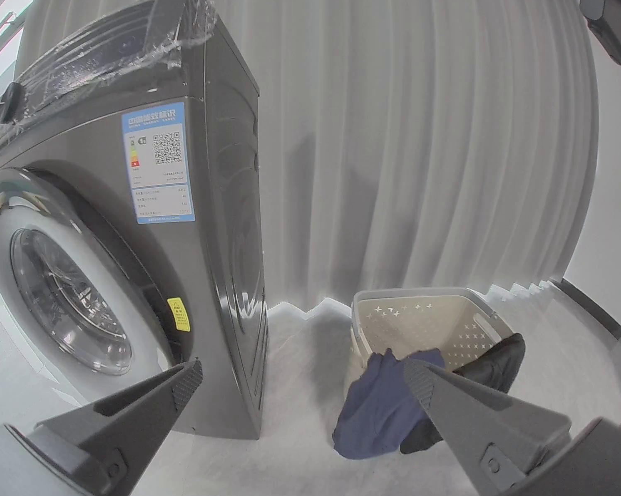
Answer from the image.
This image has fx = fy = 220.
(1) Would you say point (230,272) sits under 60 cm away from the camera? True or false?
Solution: True.
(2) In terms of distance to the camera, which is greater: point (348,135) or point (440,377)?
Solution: point (348,135)
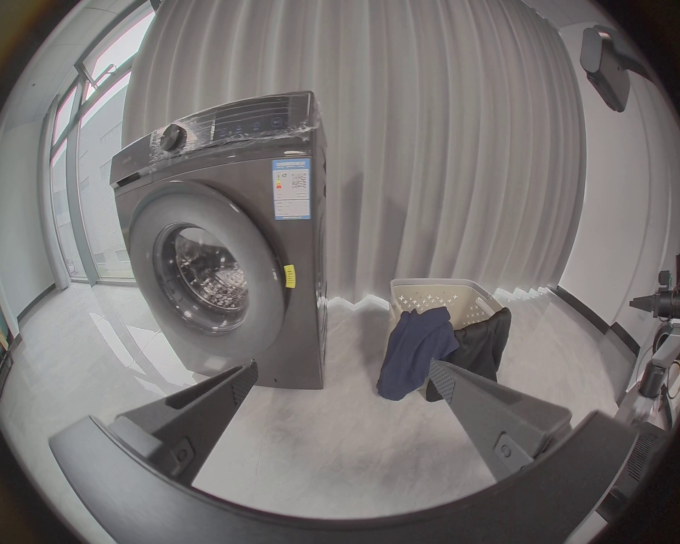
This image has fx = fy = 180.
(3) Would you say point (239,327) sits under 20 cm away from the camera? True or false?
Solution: False.
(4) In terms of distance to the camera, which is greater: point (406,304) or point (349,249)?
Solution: point (349,249)
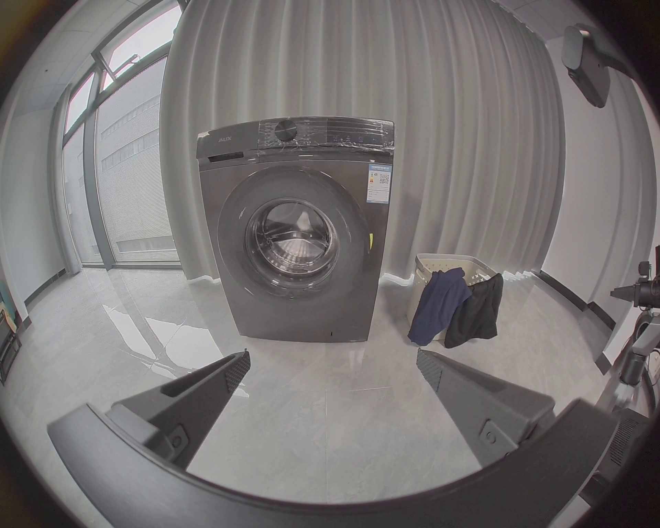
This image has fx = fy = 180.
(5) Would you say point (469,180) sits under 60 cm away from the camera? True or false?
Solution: False.
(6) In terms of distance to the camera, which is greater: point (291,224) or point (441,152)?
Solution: point (441,152)
